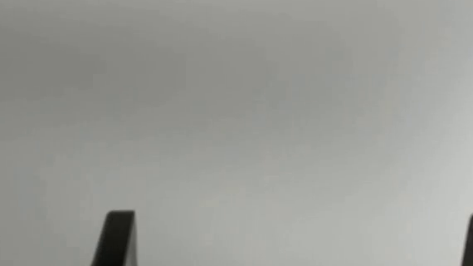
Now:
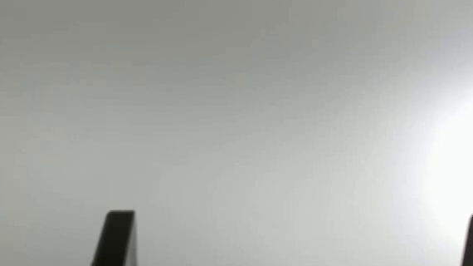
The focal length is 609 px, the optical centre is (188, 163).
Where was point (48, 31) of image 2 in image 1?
[157, 158]
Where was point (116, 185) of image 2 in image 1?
[213, 263]
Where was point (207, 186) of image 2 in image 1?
[287, 256]
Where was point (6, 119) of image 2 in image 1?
hidden
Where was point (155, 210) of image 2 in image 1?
out of view
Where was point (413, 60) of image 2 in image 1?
out of view
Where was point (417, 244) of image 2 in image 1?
out of view
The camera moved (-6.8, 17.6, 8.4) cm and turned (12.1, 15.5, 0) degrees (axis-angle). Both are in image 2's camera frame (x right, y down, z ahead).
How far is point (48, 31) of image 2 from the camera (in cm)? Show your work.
Same point in image 1: (157, 158)
Lens distortion: small
Without the rotation = (157, 158) rotated by (-12.1, -15.5, 0) degrees = (-18, 292)
Shift in y = 292 - 31 = 261 px
Pixels from centre = 292 - 163 = 129 px
Depth = (focal length * move down - pixels from centre * move ahead) / shift = (609 * 17.6 - 129 * 8.4) / 261 = (10718.4 - 1083.6) / 261 = 9634.8 / 261 = 36.9 cm
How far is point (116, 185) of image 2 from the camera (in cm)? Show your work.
Same point in image 1: (213, 263)
Lens distortion: small
Without the rotation = (213, 263) rotated by (-12.1, -15.5, 0) degrees = (41, 408)
Shift in y = 408 - 185 = 223 px
Pixels from centre = 408 - 163 = 245 px
Depth = (focal length * move down - pixels from centre * move ahead) / shift = (609 * 17.6 - 245 * 8.4) / 223 = (10718.4 - 2058) / 223 = 8660.4 / 223 = 38.8 cm
